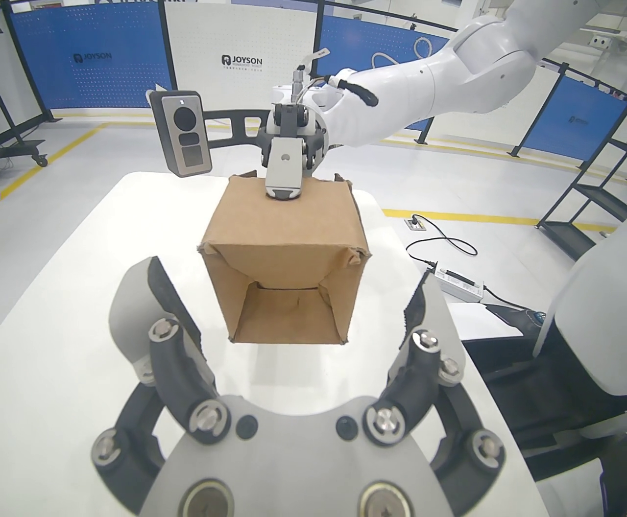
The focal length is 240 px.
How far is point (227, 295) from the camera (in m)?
0.13
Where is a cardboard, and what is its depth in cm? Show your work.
Location: (284, 264)
Opposite edges: (202, 256), (366, 262)
Size in the image = sqrt((366 - 202)^2 + (262 - 256)^2) = 164 px
Real size ≈ 7.7 cm
Depth = focal length * real size / size in the image = 240 * 7.7 / 164 = 11.3 cm
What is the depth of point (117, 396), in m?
0.22
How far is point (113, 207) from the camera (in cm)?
43.0
